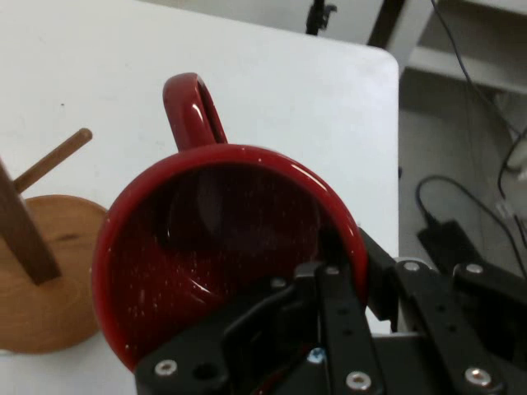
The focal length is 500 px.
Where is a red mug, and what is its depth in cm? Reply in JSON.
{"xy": [222, 216], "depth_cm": 22.4}
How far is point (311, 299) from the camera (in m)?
0.147
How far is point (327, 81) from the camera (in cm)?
62.3
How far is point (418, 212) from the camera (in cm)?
112.1
